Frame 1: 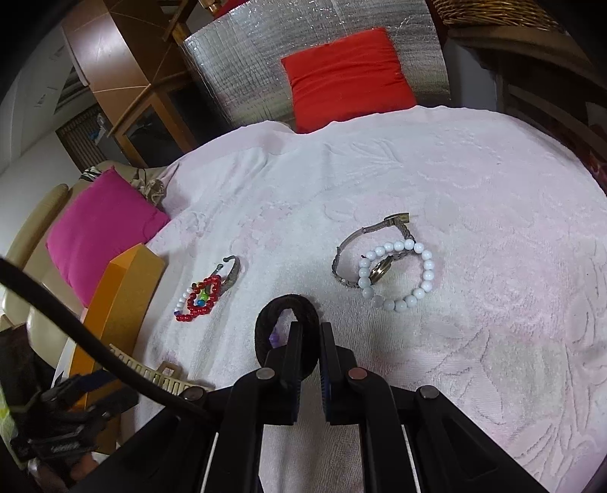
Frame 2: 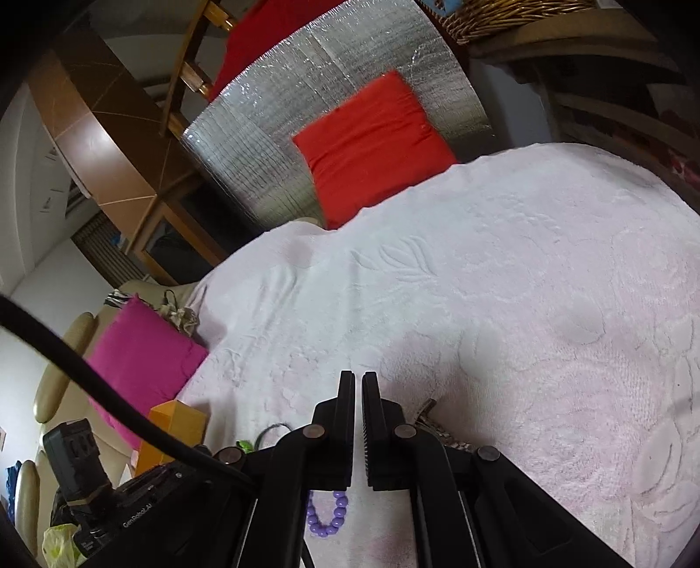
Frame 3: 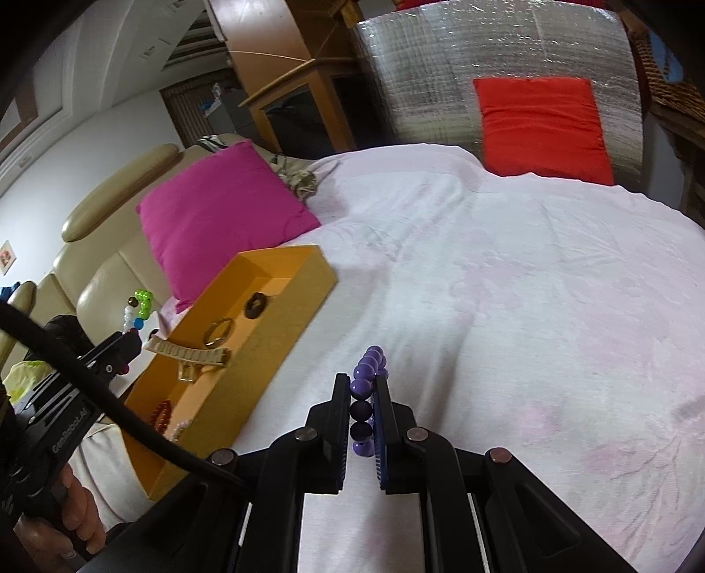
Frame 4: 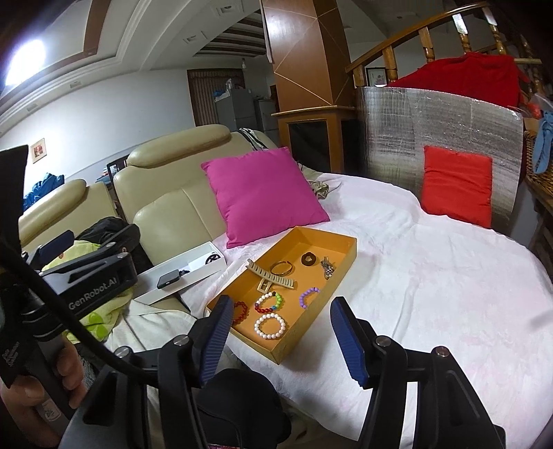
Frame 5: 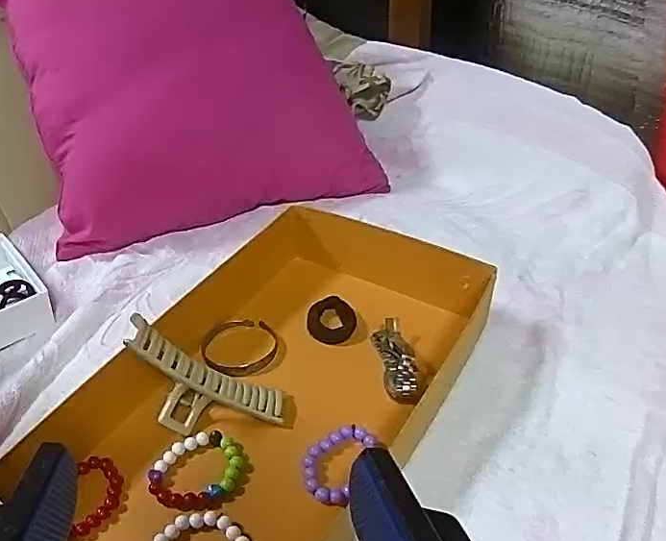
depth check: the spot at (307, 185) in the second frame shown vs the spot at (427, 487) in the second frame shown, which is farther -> the spot at (307, 185) in the second frame shown
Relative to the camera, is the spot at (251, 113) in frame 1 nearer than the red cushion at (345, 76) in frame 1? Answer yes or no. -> no
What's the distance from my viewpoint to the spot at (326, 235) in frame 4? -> 59.0 cm
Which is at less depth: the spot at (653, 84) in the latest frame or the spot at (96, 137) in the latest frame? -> the spot at (96, 137) in the latest frame
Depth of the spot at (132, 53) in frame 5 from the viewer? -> 56.5 cm
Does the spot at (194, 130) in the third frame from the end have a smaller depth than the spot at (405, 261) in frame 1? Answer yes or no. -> no
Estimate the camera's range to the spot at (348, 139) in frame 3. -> 83.4 cm
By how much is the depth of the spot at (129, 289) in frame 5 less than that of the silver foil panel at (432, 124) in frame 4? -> 23.4 cm
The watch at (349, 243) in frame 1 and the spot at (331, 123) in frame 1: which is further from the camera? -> the spot at (331, 123) in frame 1
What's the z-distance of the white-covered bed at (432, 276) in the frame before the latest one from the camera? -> 43.6 cm
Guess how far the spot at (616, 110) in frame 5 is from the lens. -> 108.1 cm
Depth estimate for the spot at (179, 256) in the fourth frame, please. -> 66.9 cm
